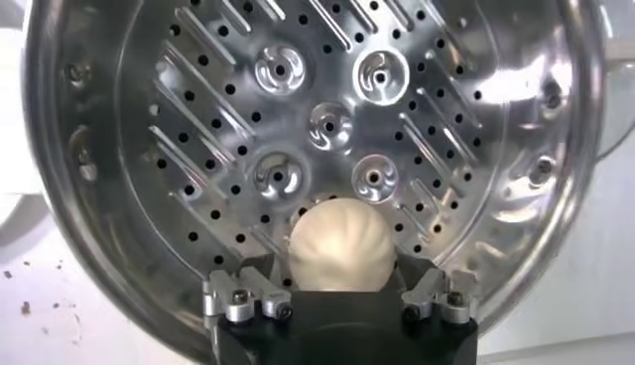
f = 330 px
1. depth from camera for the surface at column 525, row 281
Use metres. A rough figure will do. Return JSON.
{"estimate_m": 0.19}
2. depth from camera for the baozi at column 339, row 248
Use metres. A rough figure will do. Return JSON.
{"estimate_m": 0.23}
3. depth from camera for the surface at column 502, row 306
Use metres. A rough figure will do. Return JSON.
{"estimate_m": 0.19}
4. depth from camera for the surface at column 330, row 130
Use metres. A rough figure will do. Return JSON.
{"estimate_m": 0.23}
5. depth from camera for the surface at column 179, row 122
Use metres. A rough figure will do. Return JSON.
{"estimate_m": 0.21}
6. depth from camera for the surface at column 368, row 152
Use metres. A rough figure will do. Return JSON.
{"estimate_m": 0.24}
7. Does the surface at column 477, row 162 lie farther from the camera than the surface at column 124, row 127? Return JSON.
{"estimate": true}
